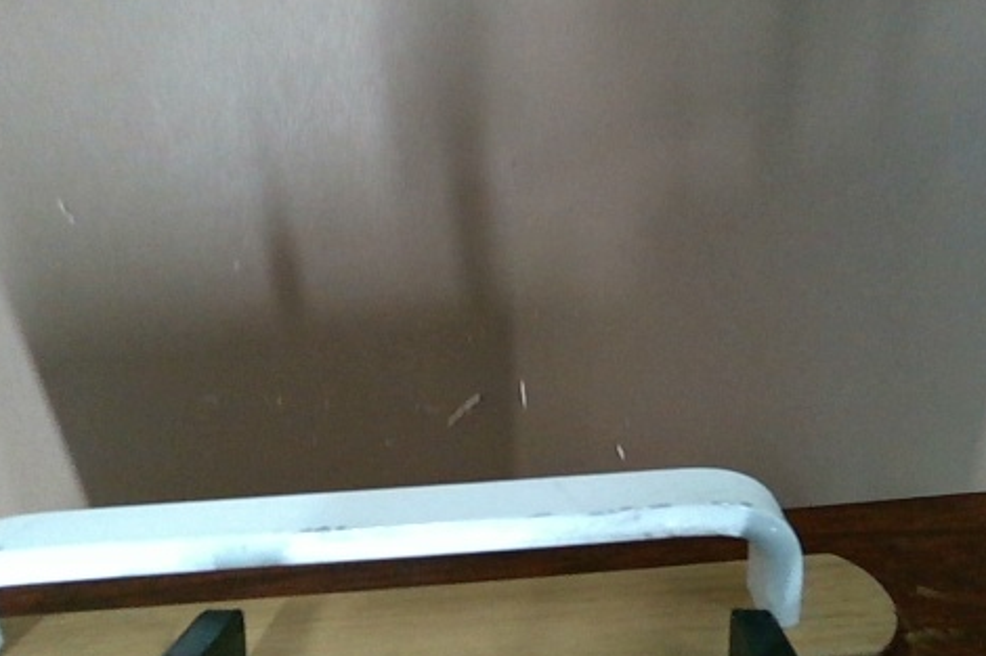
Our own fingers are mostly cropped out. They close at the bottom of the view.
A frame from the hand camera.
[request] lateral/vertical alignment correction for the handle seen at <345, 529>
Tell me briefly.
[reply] You'd go 25 mm to the left and 26 mm up.
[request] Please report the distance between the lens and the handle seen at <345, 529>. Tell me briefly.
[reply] Maybe 149 mm.
